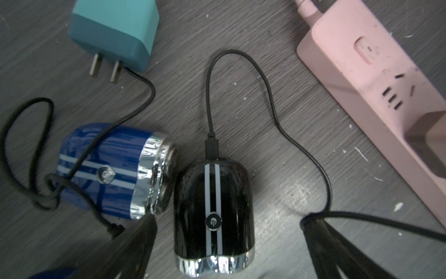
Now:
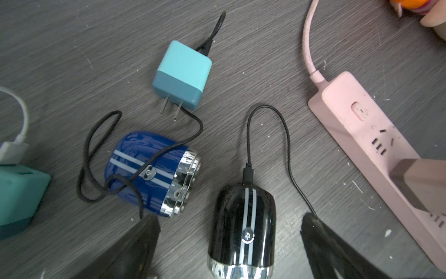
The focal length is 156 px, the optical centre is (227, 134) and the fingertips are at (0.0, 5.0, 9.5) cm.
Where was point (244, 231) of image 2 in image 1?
[208, 218]
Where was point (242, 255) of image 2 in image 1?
[210, 245]
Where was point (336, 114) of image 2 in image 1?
[331, 57]
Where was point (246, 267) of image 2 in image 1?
[216, 258]
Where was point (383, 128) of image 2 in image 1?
[400, 73]
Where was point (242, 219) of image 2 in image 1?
[204, 203]
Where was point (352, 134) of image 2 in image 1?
[354, 85]
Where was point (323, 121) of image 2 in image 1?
[315, 71]
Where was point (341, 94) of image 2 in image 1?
[340, 27]
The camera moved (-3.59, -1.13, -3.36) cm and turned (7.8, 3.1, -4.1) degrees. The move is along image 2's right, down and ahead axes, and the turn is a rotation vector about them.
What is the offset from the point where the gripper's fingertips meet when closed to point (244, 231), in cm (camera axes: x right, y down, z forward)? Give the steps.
In image 1: (208, 218)
Lens distortion: small
Without the rotation = (208, 218) rotated by (-7.8, -3.1, 4.1) degrees = (190, 247)
Parallax in x = 190 - 244 = -54 px
Pixels from centre = 190 - 227 = -37 px
Depth = (focal length × move right - pixels from centre × move ahead) / parallax = (156 × (-3.59) - (-37) × (-3.36)) / (-54) = (-560.04 - 124.32) / (-54) = -684.36 / (-54) = 12.7 cm
Right of the camera ≈ 1.4 cm
Down from the camera ≈ 7.4 cm
From the fingertips = (right, down, depth) - fingertips = (1.4, 7.4, 12.7) - (0.0, 5.0, 9.5) = (1.4, 2.4, 3.2) cm
Would the fingertips close on that exact spot? no
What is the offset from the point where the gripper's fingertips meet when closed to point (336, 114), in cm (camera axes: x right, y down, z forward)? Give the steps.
In image 1: (331, 57)
Lens distortion: small, but non-square pixels can throw off triangulation
Depth by eye ≈ 15.2 cm
Right of the camera ≈ 10.6 cm
Down from the camera ≈ -1.8 cm
From the fingertips = (right, down, depth) - fingertips = (10.6, -1.8, 15.2) - (0.0, 5.0, 9.5) = (10.6, -6.8, 5.7) cm
Would the fingertips close on that exact spot? no
